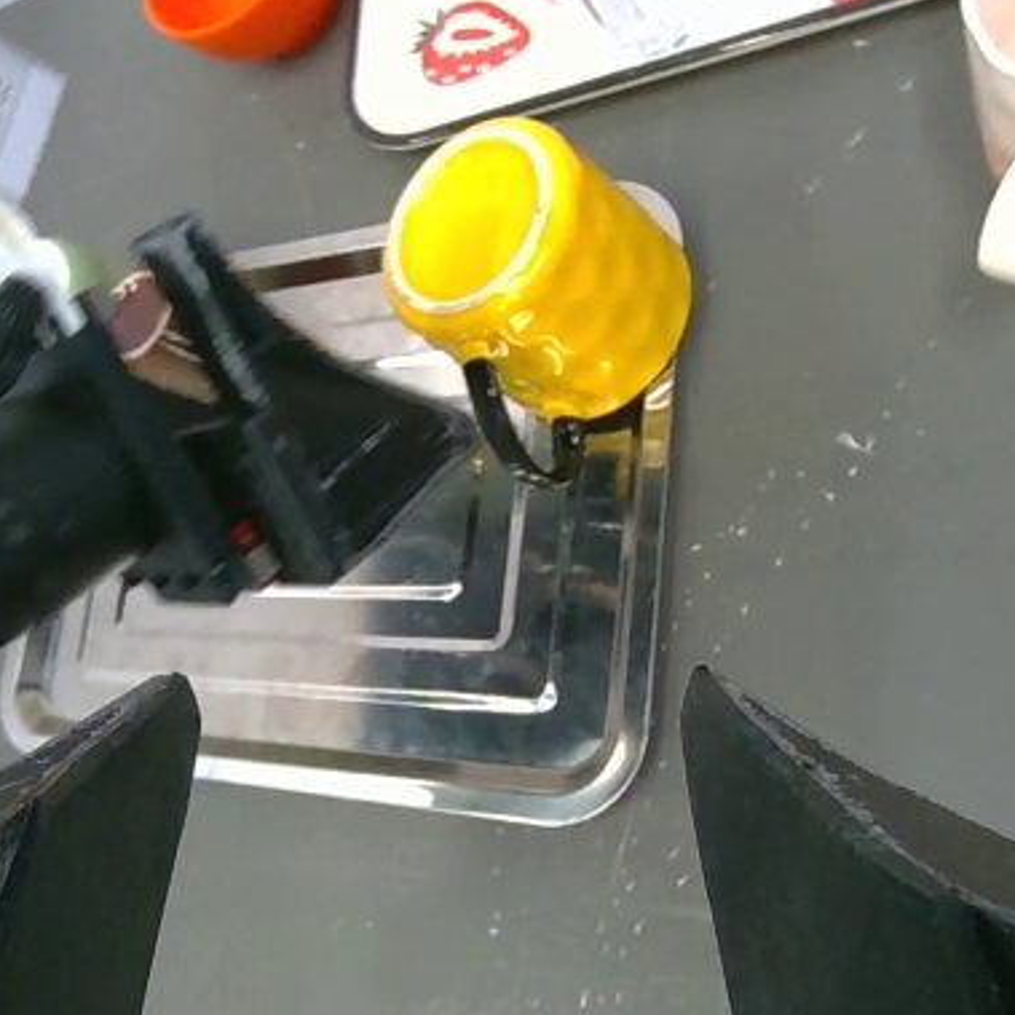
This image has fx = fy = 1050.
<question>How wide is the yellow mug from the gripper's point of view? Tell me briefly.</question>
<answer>Approximately 8.0 centimeters.</answer>
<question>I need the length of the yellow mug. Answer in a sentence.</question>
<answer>I'd put the yellow mug at 11.5 centimeters.</answer>
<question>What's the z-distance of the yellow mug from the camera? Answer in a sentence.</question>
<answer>The yellow mug sits about 33.7 centimeters away.</answer>
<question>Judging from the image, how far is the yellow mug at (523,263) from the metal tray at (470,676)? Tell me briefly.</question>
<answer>Roughly 16.5 centimeters.</answer>
